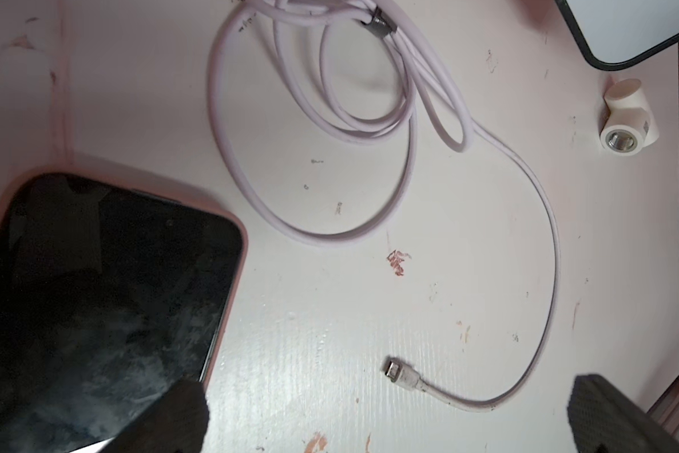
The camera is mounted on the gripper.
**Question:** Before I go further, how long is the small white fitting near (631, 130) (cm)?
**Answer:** 7.0 cm

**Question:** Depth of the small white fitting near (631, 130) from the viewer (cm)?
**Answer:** 38.0 cm

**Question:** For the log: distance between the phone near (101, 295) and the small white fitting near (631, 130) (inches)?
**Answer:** 16.8 in

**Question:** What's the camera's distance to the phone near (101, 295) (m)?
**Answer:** 0.127 m

